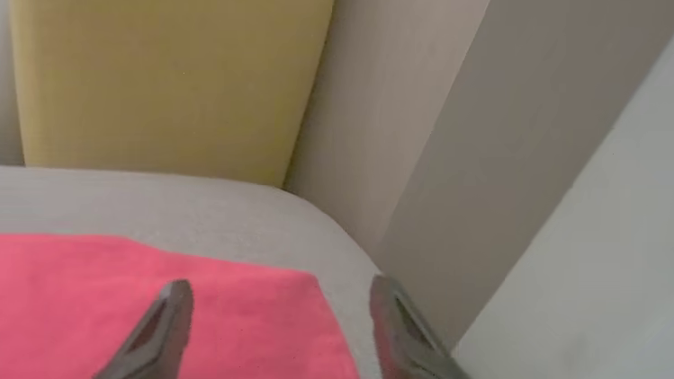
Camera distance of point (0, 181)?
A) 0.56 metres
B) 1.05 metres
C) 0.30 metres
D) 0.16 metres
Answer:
C) 0.30 metres
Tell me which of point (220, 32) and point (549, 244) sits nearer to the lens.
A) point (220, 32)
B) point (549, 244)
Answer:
A) point (220, 32)
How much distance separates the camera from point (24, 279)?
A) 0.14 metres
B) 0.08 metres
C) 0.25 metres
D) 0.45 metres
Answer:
A) 0.14 metres
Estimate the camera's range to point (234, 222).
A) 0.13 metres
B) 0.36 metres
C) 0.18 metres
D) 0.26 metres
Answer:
B) 0.36 metres
